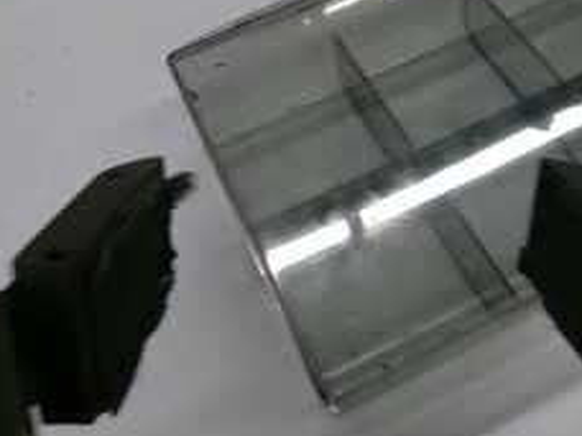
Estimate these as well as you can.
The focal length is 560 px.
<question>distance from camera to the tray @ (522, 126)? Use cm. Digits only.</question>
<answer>21</answer>
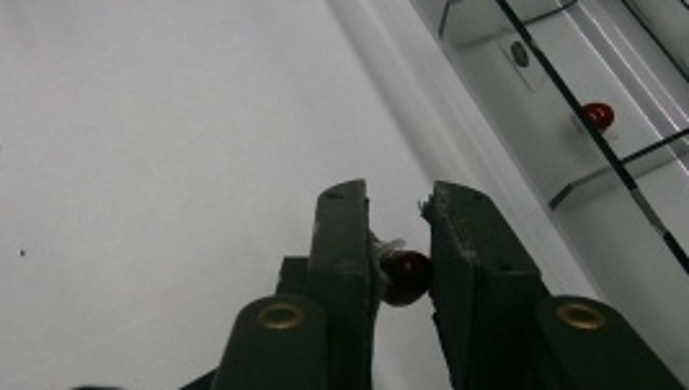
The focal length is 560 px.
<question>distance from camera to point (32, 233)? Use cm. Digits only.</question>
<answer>15</answer>
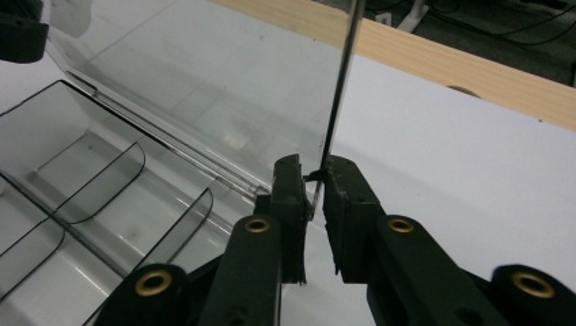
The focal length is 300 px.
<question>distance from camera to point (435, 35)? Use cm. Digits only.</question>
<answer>139</answer>
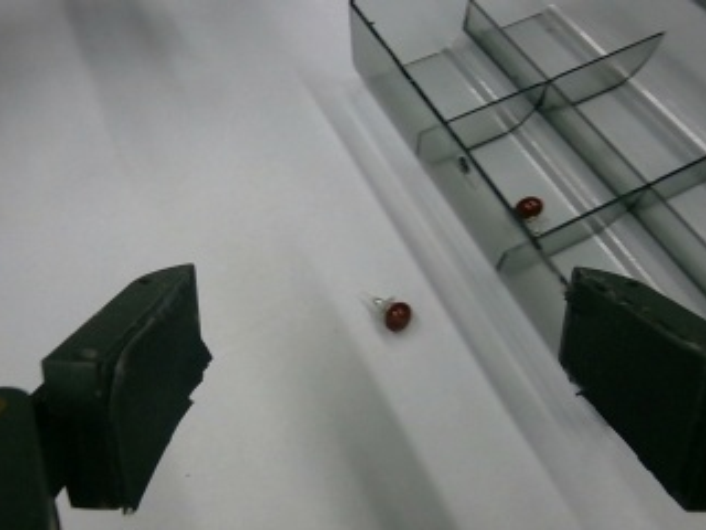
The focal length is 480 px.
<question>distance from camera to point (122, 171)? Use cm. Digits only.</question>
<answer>22</answer>
